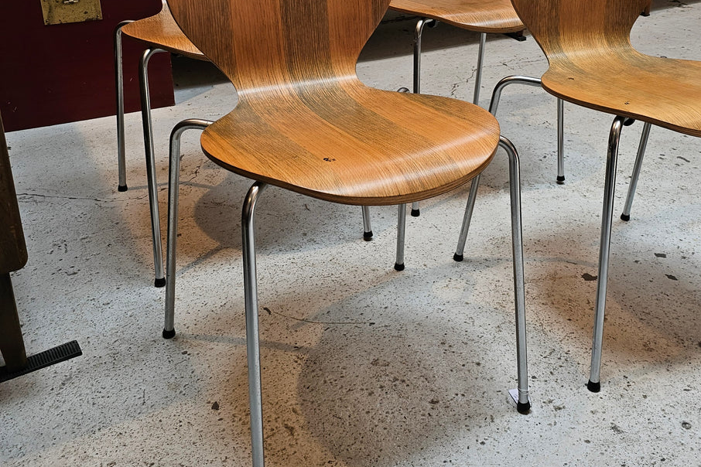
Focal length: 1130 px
Tell me how far into the scene the chrome chair leg @ (253, 359) sits, measured from the camera. Give it in m.
Answer:
about 1.49 m
Work out how far the chair seat @ (353, 142) is from the camera's viewpoint. Give it in m.
Answer:
about 1.60 m
What distance is the wooden chair @ (298, 57) from the camera at, in m?
Answer:
about 1.78 m
Give me the range from the camera to the point at (556, 368). Give it in m.
Answer:
about 1.81 m
How long would a straight line from the wooden chair @ (298, 57) to the point at (345, 43) be, in m?
Answer:
about 0.09 m
how far is it the chair seat @ (353, 142) to the chrome chair leg @ (253, 359)
Give it in m.
Answer:
about 0.33 m
How much distance lies between the point at (596, 408) and the point at (436, 220), point to point, in m?
Answer:
about 0.61 m
